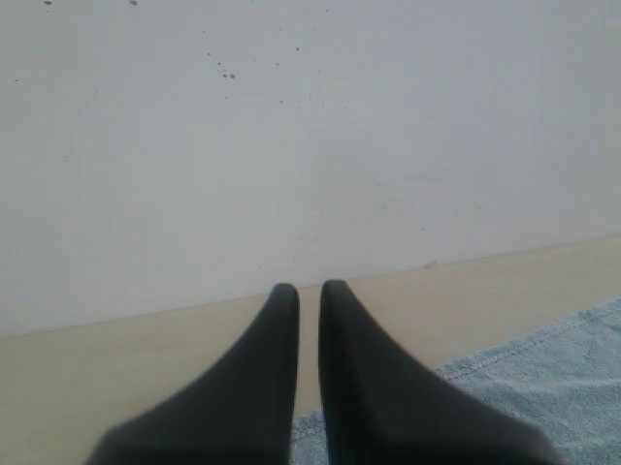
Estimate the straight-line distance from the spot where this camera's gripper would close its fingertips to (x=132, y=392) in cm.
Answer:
46.1

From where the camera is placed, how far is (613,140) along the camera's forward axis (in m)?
0.754

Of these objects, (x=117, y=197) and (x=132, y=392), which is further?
(x=117, y=197)

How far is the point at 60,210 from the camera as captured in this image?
2.002 ft

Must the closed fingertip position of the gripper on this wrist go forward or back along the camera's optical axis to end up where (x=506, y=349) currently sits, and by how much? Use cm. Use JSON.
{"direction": "forward", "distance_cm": 40.1}

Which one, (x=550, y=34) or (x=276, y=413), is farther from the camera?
(x=550, y=34)

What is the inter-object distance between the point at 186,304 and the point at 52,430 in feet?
0.819

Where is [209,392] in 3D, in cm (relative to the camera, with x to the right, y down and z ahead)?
(-1.4, 2.6, 6.7)

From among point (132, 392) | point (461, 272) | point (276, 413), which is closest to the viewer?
point (276, 413)

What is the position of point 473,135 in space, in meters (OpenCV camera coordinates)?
(0.241, -0.111, 0.703)

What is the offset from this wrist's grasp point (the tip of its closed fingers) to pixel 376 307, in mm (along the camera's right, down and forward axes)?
(91, 99, 524)

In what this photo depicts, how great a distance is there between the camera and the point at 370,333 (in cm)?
8.9

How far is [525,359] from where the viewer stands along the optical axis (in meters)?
0.498

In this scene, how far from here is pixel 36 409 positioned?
49.6cm

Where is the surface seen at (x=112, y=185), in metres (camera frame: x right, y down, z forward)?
(-0.251, -0.032, 0.614)

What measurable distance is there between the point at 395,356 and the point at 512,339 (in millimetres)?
518

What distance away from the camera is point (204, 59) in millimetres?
586

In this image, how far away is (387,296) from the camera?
2.196ft

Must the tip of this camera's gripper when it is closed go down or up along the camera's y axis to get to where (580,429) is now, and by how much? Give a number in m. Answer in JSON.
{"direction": "down", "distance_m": 0.150}

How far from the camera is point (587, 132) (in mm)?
740

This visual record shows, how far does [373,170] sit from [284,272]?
0.654 feet

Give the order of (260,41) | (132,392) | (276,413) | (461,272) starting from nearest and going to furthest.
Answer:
(276,413) → (132,392) → (260,41) → (461,272)

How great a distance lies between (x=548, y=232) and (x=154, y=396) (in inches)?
25.21

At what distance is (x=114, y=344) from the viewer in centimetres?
61.0

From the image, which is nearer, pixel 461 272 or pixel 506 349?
pixel 506 349

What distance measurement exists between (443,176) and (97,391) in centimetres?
53.2

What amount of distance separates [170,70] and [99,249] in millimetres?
253
